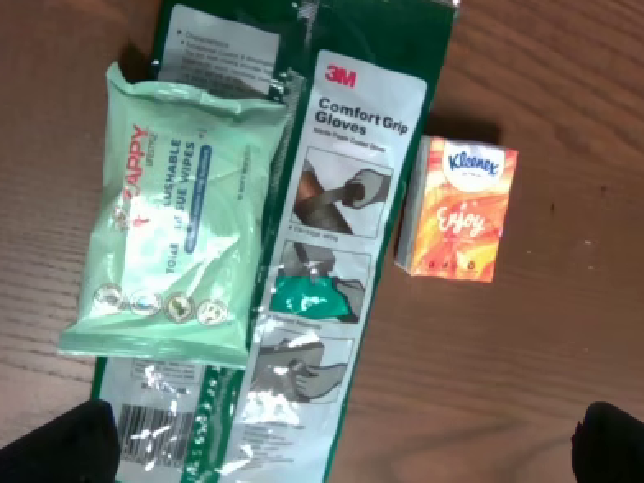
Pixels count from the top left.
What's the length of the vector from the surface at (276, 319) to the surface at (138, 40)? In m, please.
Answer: ~0.148 m
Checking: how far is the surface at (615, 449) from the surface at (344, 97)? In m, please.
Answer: ~0.210 m
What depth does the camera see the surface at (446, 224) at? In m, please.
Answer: ~0.272 m
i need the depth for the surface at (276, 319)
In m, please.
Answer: ~0.275 m
